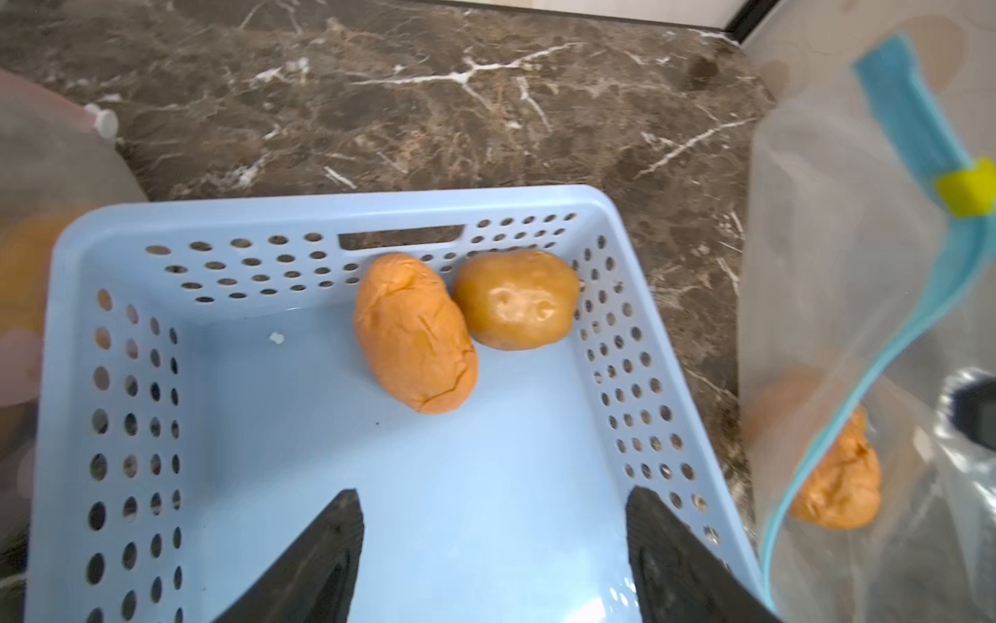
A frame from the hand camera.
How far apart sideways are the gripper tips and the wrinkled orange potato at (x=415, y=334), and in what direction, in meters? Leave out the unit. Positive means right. -0.040
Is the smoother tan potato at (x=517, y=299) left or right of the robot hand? right
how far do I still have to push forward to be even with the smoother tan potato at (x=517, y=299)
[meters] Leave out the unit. 0.128
